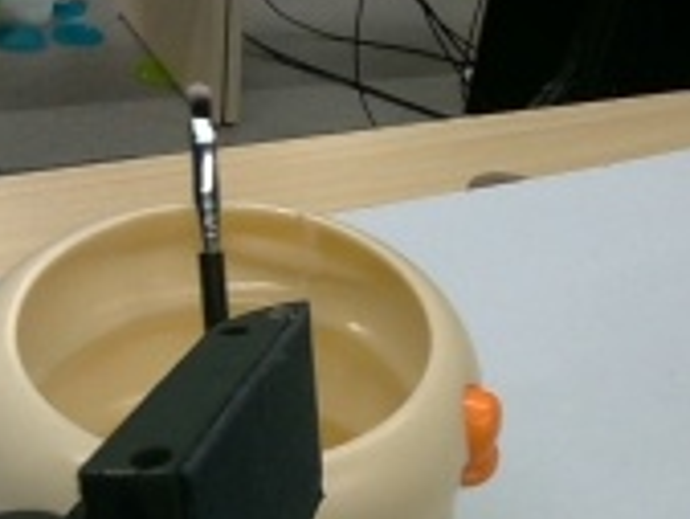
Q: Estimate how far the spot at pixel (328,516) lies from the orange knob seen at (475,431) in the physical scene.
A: 3.6cm.
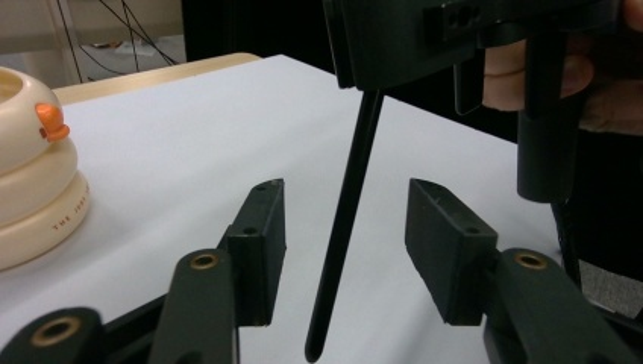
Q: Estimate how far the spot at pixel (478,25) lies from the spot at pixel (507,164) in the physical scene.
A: 37.9cm.
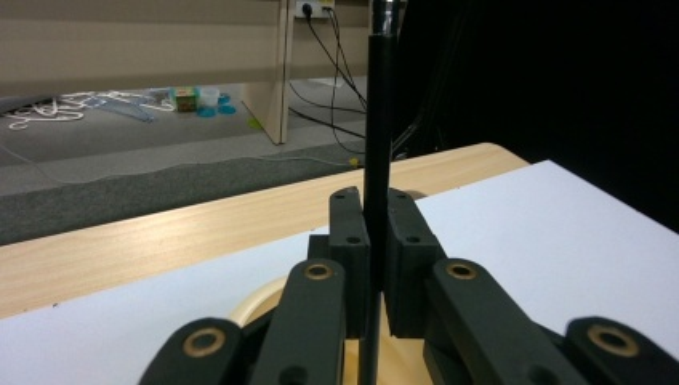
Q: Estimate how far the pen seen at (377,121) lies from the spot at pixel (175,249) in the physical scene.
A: 28.9cm.
